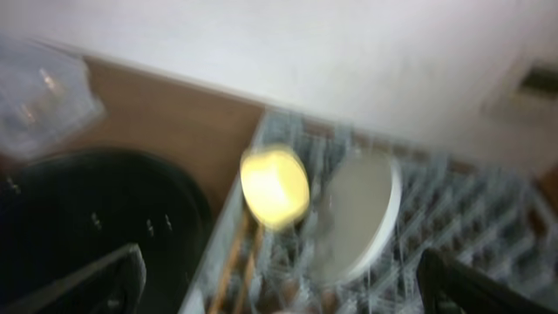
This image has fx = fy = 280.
What is the depth value of the spot at (396, 241) in centimetres?
=> 46.1 centimetres
I want to know how far the spot at (180, 281) is from the camera. Give it in centimetres.
=> 37.6 centimetres
How far into the scene is the spot at (316, 145), counting from the camera in centimetres?
=> 57.2 centimetres
Taking depth into account, what's the distance between the spot at (180, 281) and the spot at (396, 241) in centimetres?
=> 33.7 centimetres
Find the distance between the spot at (231, 85) and the spot at (132, 28). Give it in centimetres.
=> 27.4 centimetres
Estimate how far from the lens the spot at (272, 168) is. Give it in centimetres.
=> 39.1 centimetres
